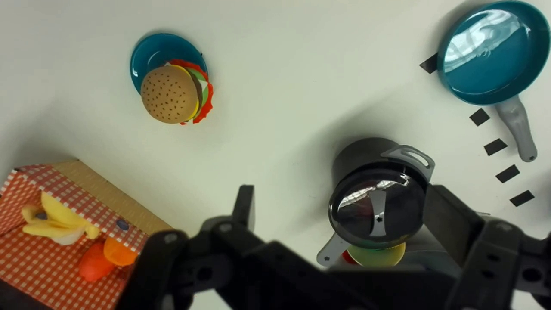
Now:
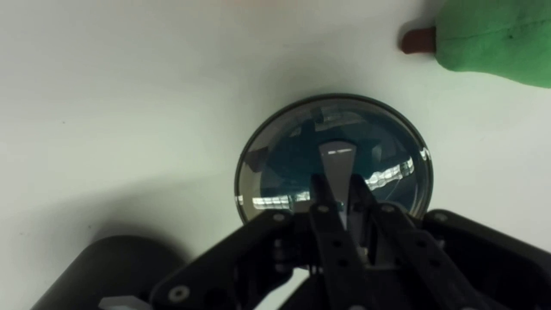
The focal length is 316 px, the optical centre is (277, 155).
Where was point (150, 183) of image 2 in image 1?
[368, 104]
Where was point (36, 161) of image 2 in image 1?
[303, 112]
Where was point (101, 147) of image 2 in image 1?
[338, 90]
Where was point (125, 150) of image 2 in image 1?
[352, 86]
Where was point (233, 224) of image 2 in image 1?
[423, 116]
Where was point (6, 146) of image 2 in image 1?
[287, 108]
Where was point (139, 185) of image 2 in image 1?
[361, 108]
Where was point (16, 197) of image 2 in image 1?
[293, 139]
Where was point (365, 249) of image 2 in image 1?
on the gripper
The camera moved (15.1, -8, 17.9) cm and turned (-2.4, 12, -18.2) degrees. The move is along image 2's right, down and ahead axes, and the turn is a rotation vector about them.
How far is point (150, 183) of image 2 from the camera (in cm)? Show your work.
In image 1: (368, 104)
Lens distortion: small
Corrected for the turn = (368, 104) rotated by (2.4, -12, 18.2) degrees = (314, 113)
Shift in x = 314 - 150 = 164 px
Pixels from centre = 314 - 277 = 37 px
Depth = (focal length * move right - pixels from centre * move ahead) / shift = (316 * 15.1 - 37 * 17.9) / 164 = (4771.6 - 662.3) / 164 = 4109.3 / 164 = 25.1 cm
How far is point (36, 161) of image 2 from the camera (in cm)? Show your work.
In image 1: (303, 112)
Lens distortion: small
Corrected for the turn = (303, 112) rotated by (2.4, -12, 18.2) degrees = (252, 98)
Shift in x = 252 - 36 = 216 px
Pixels from centre = 252 - 277 = -25 px
Depth = (focal length * move right - pixels from centre * move ahead) / shift = (316 * 15.1 - (-25) * 17.9) / 216 = (4771.6 - (-447.5)) / 216 = 5219.1 / 216 = 24.2 cm
